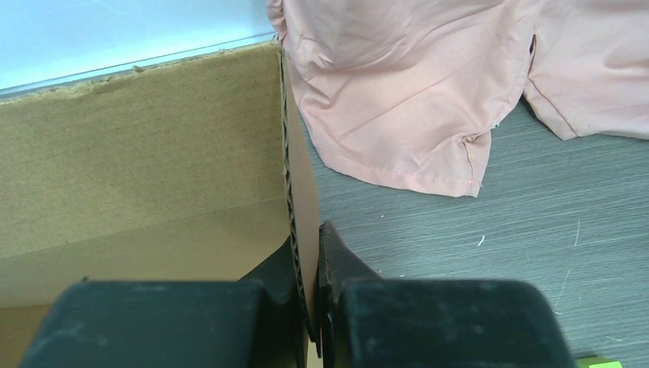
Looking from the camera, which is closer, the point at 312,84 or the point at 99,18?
the point at 312,84

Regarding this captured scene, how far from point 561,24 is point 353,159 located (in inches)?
10.07

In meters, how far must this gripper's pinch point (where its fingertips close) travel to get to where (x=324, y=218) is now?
0.214

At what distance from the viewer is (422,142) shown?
0.355 m

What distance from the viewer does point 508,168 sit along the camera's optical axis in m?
0.355

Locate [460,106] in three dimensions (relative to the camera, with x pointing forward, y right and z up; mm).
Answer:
(357, 152, 88)

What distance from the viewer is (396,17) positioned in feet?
0.984

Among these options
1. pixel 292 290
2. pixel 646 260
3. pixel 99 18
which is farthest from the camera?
pixel 99 18

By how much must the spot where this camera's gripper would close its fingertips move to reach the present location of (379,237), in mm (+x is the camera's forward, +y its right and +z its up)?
(200, 65, -34)

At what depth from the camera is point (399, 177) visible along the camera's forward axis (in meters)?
0.358

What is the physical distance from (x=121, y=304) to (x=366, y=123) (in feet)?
1.194

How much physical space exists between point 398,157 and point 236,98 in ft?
0.916

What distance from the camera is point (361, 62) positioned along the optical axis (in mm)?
331

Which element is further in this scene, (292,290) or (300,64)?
(300,64)

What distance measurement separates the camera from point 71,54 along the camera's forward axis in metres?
0.472

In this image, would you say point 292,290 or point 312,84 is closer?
point 292,290

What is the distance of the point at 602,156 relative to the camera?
347 mm

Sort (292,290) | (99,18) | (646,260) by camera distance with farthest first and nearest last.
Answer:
(99,18) → (646,260) → (292,290)

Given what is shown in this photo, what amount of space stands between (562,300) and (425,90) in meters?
0.250

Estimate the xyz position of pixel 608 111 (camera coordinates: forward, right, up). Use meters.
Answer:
(0.337, 0.296, 0.079)

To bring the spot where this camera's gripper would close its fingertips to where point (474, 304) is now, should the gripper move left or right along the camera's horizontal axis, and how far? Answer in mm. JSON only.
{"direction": "right", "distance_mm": 18}

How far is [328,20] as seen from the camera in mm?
279

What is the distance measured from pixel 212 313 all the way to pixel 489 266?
35.1 centimetres

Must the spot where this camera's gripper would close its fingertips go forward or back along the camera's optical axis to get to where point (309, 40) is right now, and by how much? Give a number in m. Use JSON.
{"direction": "forward", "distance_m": 0.169}

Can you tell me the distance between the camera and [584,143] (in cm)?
35.3

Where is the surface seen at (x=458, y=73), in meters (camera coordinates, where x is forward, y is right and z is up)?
(0.365, 0.152, 0.126)
